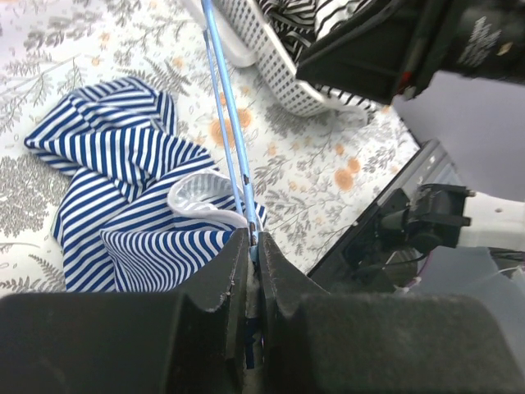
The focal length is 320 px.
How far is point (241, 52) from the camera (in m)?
0.490
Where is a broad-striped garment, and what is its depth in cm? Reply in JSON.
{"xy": [108, 135], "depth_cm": 33.5}
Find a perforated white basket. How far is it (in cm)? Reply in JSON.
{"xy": [299, 98], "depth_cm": 47.3}
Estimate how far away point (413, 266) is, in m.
0.571
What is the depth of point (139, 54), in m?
0.435
